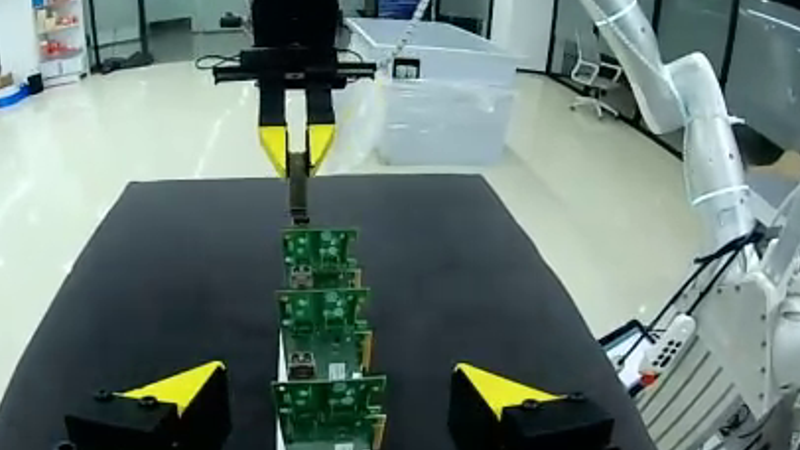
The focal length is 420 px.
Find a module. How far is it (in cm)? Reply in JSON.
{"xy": [332, 411], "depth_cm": 23.6}
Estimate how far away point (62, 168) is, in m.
2.516
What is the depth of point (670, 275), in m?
1.729
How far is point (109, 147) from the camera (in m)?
2.813
